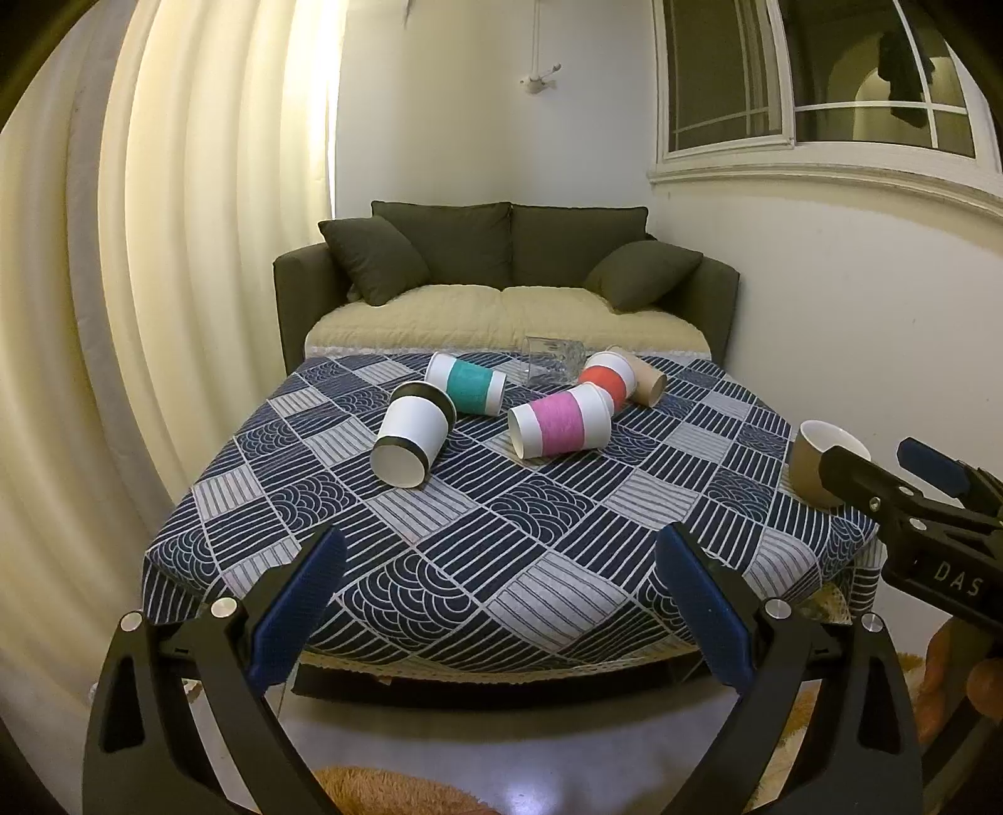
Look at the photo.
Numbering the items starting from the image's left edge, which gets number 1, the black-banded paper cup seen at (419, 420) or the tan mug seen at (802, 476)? the black-banded paper cup
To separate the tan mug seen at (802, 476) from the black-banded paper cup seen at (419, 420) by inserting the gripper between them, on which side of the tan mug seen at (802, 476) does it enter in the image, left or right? left
